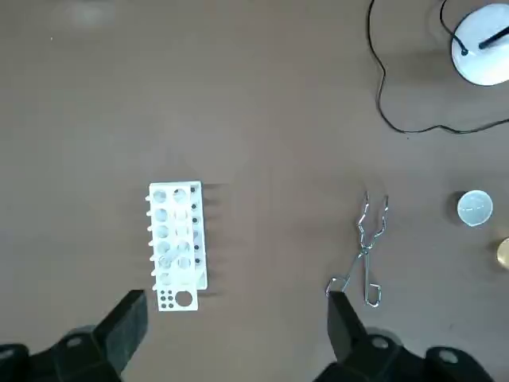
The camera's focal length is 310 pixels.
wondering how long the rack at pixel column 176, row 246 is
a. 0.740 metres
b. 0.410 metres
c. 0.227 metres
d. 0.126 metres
c
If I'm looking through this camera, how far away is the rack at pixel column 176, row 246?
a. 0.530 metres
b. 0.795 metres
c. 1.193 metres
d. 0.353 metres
a
